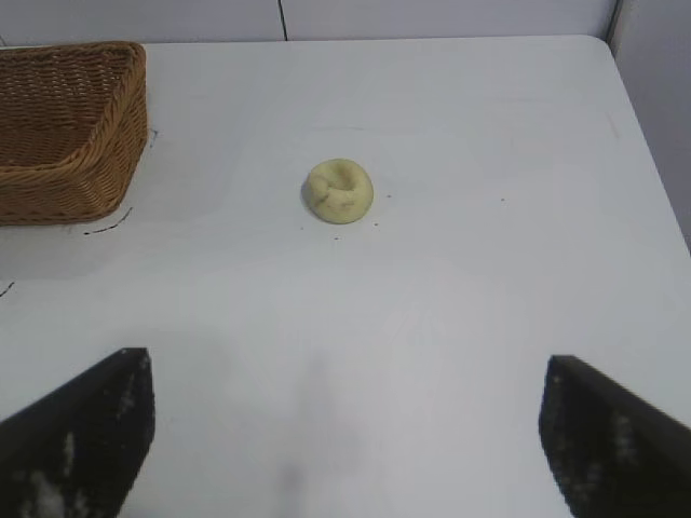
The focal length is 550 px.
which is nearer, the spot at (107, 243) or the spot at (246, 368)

the spot at (246, 368)

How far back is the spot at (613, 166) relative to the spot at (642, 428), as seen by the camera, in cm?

42.9 cm

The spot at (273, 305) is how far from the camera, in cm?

42.9 cm

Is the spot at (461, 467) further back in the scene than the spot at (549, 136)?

no

